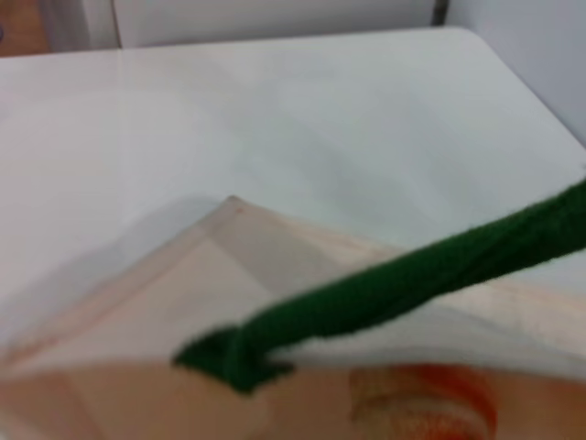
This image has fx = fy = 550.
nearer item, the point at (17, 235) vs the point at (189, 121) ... The point at (17, 235).
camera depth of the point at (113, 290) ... 34.5 cm.
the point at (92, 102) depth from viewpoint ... 48.5 cm.
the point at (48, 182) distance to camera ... 41.2 cm.
